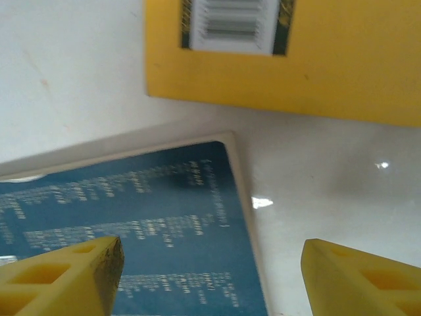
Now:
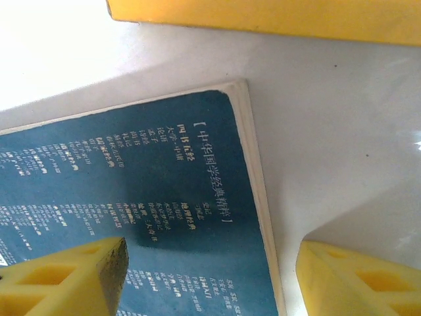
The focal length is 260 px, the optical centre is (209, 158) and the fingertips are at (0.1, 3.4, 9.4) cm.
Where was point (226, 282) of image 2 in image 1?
[225, 274]
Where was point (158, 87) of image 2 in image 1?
[172, 136]
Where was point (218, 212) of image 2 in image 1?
[218, 220]
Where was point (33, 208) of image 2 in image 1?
[68, 230]
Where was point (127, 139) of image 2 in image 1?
[154, 172]
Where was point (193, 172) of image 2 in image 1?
[200, 193]
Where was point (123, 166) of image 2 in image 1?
[150, 192]
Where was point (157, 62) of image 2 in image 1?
[172, 120]
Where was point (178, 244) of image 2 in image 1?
[189, 248]
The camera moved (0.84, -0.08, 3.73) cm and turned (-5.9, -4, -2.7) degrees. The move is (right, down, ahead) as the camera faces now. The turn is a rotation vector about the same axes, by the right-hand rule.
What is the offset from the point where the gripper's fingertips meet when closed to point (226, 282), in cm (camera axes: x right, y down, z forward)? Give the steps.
In image 1: (225, 274)
Lens distortion: small
With the camera's turn undone = (225, 274) rotated by (5.9, 4, 2.7) degrees = (238, 245)
Disparity in y = 245 - 282 = -37 px
Pixels from centre = 245 - 158 = 87 px
Depth = (focal length * move down - pixels from centre * move ahead) / disparity = (260 * (-0.08) - 87 * 3.73) / (-37) = (-20.8 - 324.51) / (-37) = -345.31 / (-37) = 9.3 cm
Right of the camera = (x - centre x) * depth / focal length = (226 - 209) * 9.3 / 260 = 0.6 cm
Down from the camera = (y - centre y) * depth / focal length = (282 - 158) * 9.3 / 260 = 4.4 cm
From the fingertips = (right, down, depth) - fingertips = (0.6, 4.4, 9.3) - (0.1, 3.4, 9.4) = (0.5, 1.0, -0.1) cm
Between the fingers? maybe
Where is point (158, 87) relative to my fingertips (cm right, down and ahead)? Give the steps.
In image 1: (172, 136)
Lens distortion: small
With the camera's turn undone = (172, 136) rotated by (5.9, 4, 2.7) degrees = (192, 108)
Disparity in x = 192 - 158 = 34 px
Pixels from centre = 192 - 209 = -17 px
Depth = (focal length * move right - pixels from centre * move ahead) / disparity = (260 * 0.84 - (-17) * 3.73) / 34 = (218.4 - (-63.41)) / 34 = 281.81 / 34 = 8.3 cm
Right of the camera = (x - centre x) * depth / focal length = (158 - 209) * 8.3 / 260 = -1.6 cm
Down from the camera = (y - centre y) * depth / focal length = (87 - 158) * 8.3 / 260 = -2.3 cm
From the fingertips = (right, down, depth) - fingertips = (-1.6, -2.3, 8.3) - (0.1, 3.4, 9.4) = (-1.7, -5.7, -1.1) cm
Between the fingers? no
